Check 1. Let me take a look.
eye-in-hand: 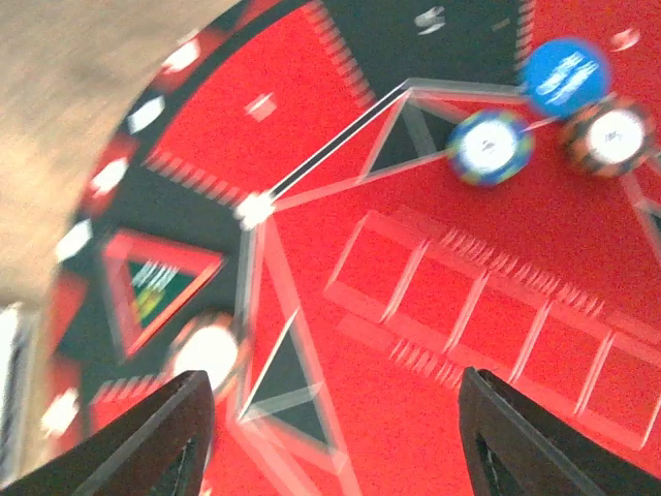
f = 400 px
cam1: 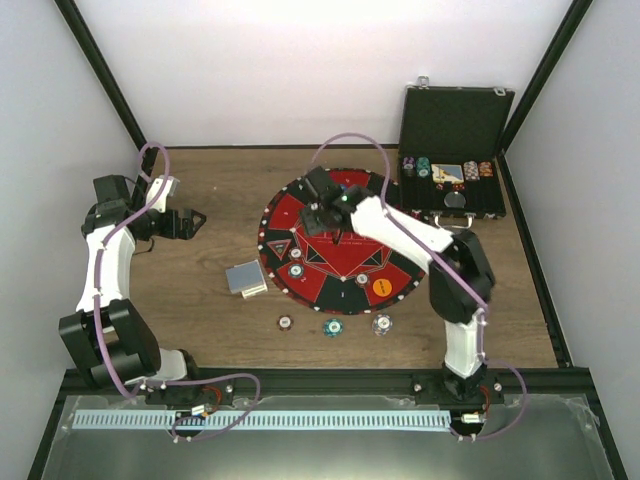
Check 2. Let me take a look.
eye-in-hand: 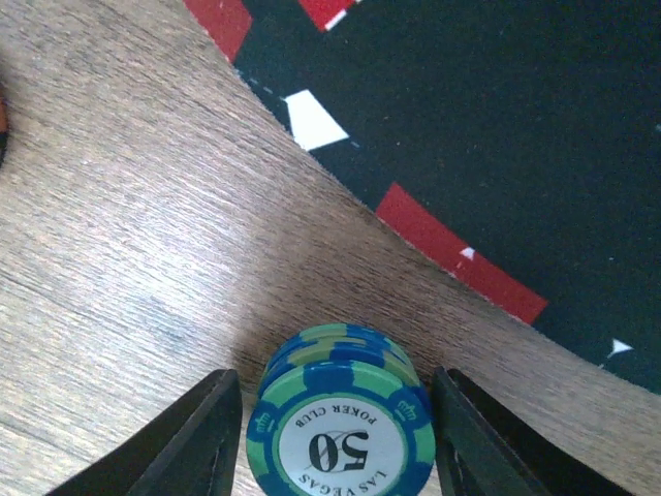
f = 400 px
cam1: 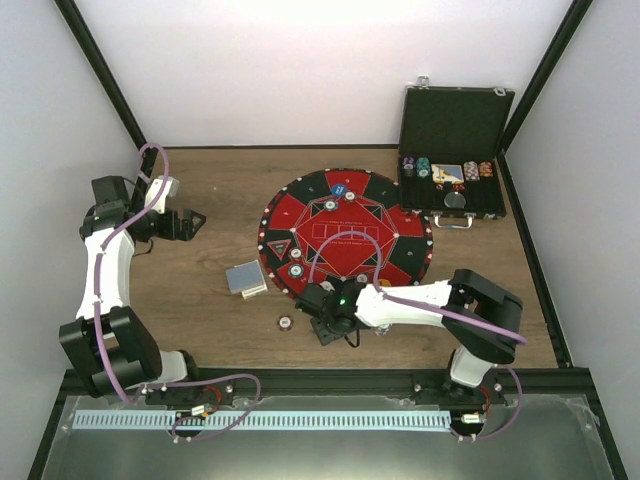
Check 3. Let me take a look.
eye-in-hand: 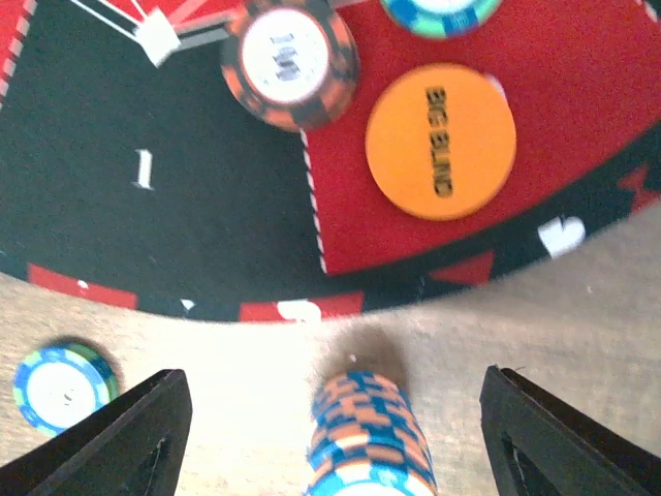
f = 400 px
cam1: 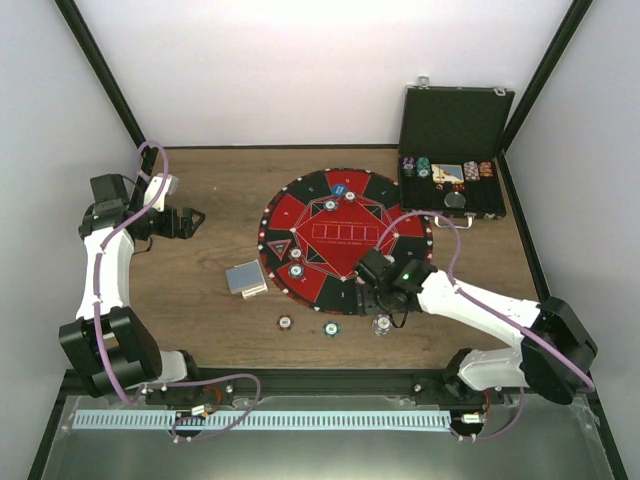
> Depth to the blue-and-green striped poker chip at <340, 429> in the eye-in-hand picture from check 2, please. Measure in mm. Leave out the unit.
82
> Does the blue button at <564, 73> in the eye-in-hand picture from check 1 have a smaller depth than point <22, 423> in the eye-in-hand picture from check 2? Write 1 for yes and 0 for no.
0
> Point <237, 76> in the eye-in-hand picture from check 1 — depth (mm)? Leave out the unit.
239
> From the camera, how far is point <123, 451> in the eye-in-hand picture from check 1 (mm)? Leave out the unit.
59
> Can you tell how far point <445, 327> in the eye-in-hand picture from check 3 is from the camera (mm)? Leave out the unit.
150
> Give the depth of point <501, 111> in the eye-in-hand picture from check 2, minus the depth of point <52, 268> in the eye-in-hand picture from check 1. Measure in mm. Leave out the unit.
-147
